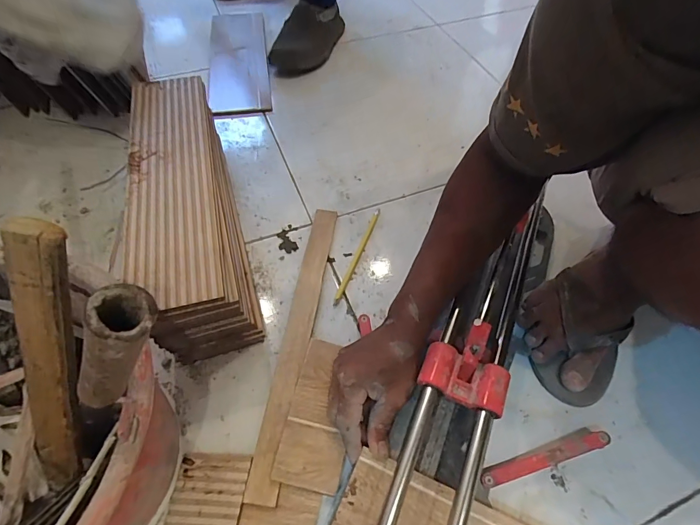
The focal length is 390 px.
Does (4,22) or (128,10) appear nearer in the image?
(4,22)

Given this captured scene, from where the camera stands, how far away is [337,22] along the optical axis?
3.047 ft

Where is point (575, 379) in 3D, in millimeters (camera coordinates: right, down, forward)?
(261, 135, 446)

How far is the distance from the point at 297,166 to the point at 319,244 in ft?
0.658

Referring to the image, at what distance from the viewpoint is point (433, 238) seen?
427mm

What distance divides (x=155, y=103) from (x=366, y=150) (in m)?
0.342

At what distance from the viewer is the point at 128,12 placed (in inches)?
22.34

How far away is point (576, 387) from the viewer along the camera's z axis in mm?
444

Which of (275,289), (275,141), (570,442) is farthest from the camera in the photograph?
(275,141)

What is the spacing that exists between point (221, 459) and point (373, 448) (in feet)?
0.532

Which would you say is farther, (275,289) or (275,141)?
(275,141)

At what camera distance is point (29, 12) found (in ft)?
1.517

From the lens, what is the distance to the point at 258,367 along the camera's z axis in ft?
1.599

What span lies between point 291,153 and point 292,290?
30.8cm

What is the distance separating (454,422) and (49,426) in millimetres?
362

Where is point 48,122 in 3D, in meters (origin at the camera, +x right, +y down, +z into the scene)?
(-0.568, -0.265, 0.739)

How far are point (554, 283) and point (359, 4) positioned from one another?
0.931 meters

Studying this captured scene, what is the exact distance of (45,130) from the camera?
0.729 meters

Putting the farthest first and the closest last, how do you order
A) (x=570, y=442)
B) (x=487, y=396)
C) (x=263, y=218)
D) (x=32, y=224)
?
(x=263, y=218) → (x=570, y=442) → (x=487, y=396) → (x=32, y=224)

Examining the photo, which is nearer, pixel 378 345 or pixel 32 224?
pixel 32 224

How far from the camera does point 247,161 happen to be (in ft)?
2.285

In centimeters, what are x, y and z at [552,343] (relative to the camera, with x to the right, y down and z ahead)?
(24.9, 9.9, 47.3)

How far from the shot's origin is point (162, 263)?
0.414 meters
